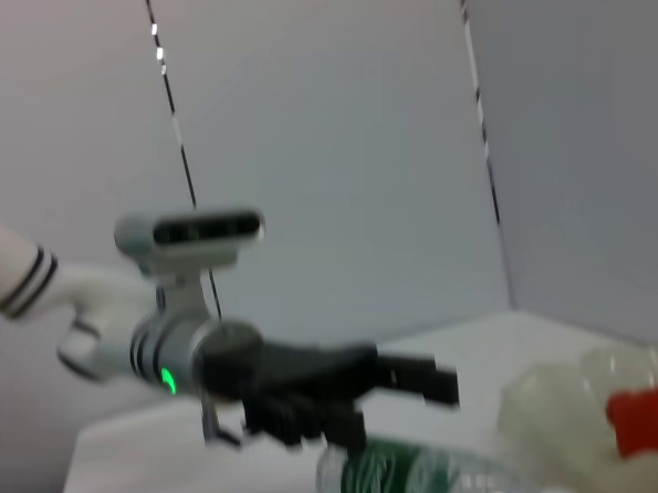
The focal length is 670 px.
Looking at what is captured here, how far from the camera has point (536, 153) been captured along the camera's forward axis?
0.825 m

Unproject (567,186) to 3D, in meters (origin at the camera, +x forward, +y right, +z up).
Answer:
(0.782, 0.278, 0.070)

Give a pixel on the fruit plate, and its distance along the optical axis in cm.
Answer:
(572, 412), 54.2 cm

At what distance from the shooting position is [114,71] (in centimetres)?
83.2

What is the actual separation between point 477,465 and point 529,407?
12.3 centimetres

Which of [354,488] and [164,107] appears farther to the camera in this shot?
[164,107]

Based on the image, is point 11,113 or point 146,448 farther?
point 11,113

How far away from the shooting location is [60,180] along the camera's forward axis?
0.832m

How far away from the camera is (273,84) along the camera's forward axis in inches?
34.27

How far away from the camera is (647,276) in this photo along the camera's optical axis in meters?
0.688

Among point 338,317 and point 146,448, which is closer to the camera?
point 146,448

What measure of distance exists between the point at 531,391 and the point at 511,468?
62mm

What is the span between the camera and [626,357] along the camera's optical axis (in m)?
0.562

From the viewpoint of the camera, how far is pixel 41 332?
0.839 m

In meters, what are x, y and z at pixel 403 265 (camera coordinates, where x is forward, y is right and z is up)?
(0.933, 0.104, -0.027)

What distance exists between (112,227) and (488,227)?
0.508 metres

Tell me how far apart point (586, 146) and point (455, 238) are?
0.827 feet

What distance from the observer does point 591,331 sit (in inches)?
31.61

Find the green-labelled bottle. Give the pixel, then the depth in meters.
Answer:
[439, 483], 0.422 meters
